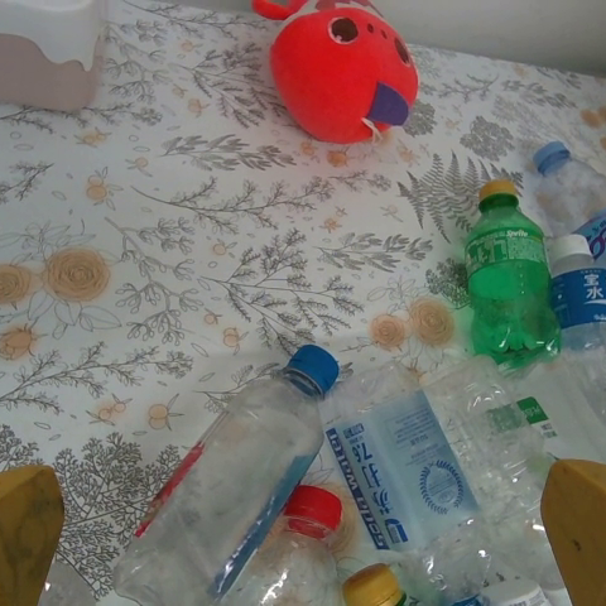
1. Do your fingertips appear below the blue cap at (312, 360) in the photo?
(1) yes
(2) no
(1) yes
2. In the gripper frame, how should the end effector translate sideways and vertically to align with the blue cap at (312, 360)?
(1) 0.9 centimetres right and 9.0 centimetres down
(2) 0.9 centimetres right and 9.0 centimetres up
(1) 0.9 centimetres right and 9.0 centimetres down
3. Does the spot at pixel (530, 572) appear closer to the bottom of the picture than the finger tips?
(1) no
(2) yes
(2) yes
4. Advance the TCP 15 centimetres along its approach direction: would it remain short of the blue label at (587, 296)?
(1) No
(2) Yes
(2) Yes
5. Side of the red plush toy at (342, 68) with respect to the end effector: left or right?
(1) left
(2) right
(2) right
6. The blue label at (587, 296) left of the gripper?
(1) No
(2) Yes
(1) No
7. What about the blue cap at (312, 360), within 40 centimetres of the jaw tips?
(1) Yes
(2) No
(1) Yes
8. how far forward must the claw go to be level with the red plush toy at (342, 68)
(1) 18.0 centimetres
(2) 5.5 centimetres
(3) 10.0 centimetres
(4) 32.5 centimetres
(4) 32.5 centimetres
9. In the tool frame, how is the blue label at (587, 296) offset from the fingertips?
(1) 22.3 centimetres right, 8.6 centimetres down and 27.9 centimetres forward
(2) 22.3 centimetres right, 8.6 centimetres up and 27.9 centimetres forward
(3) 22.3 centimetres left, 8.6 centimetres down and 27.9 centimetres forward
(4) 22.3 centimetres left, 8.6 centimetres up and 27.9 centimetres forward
(1) 22.3 centimetres right, 8.6 centimetres down and 27.9 centimetres forward
